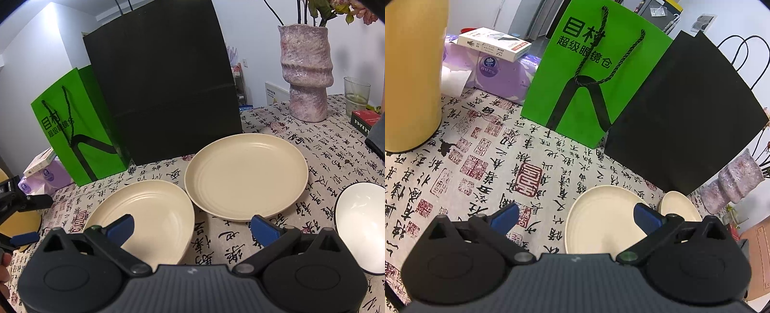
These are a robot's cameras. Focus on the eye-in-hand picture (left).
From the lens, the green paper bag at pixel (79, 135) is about 36.0 centimetres away.
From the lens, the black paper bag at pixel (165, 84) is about 30.4 centimetres away.
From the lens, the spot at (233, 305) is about 3.9 centimetres away.
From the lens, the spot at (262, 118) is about 44.4 centimetres away.
